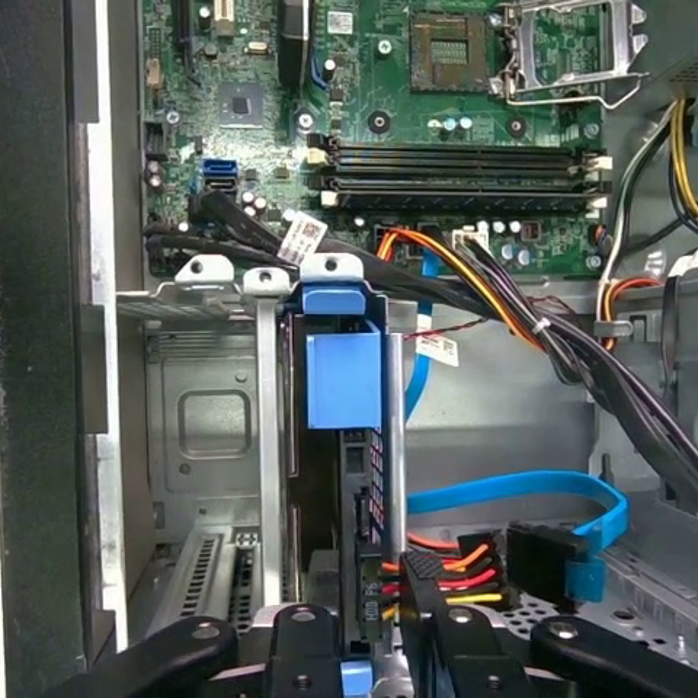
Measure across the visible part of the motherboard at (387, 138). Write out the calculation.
Real size ≈ 24.4 cm
Endpoints: (143, 138), (601, 138)
Size in the image = 601 − 143 = 458 px
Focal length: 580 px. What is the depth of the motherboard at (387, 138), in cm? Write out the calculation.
Distance from the camera = focal length × real size ÷ size in the image = 580 × 24.4 ÷ 458 = 30.9 cm
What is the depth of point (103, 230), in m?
0.14
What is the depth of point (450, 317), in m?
0.27
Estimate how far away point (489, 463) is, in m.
0.33
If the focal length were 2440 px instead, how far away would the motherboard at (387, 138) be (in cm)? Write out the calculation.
Distance from the camera = focal length × real size ÷ size in the image = 2440 × 24.4 ÷ 458 = 130.0 cm
